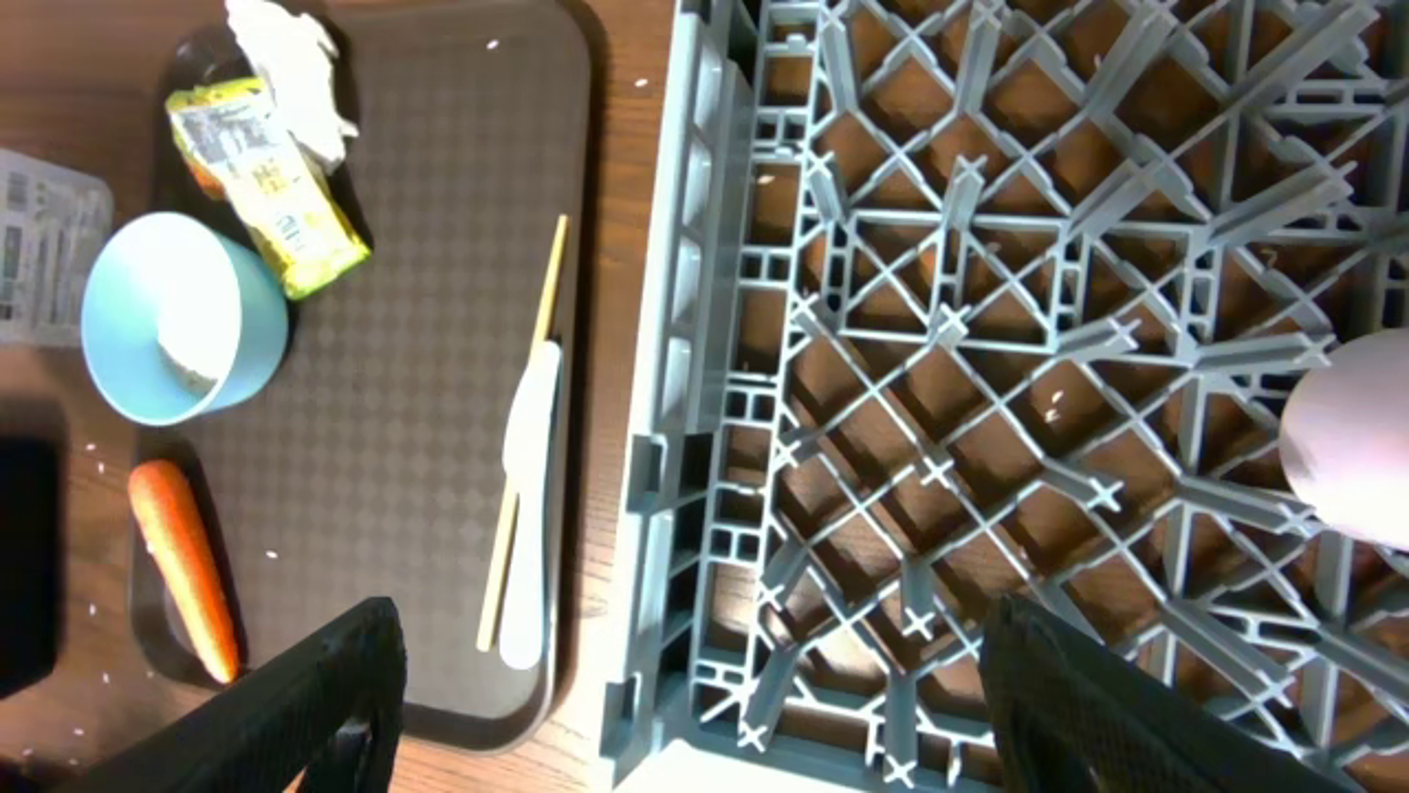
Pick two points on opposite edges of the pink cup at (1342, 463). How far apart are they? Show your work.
True size ≈ 6.6 cm
Edges: (1342, 344), (1342, 534)
Size in pixels = 534 − 344 = 190 px
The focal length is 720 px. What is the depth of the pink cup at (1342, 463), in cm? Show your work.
Depth = focal length × true size / size in pixels = 720 × 6.6 / 190 = 25.0 cm
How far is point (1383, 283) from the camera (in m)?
0.273
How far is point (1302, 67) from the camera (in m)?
0.275
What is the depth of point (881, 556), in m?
0.337
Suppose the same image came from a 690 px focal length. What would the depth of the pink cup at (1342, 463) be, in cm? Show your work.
Depth = focal length × true size / size in pixels = 690 × 6.6 / 190 = 24.0 cm
